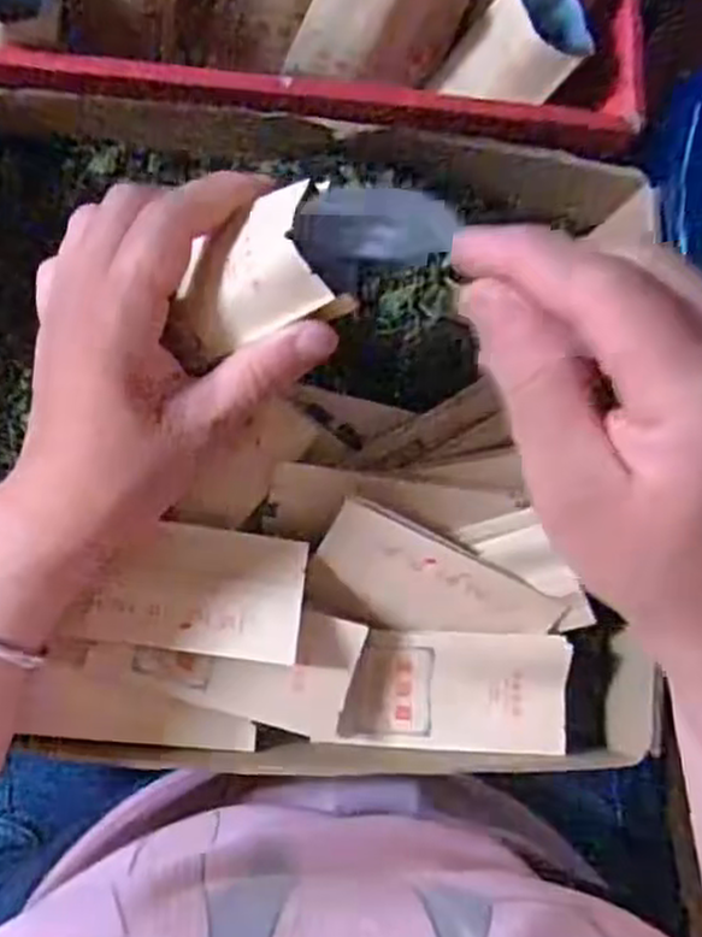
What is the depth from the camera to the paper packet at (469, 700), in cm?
39.3
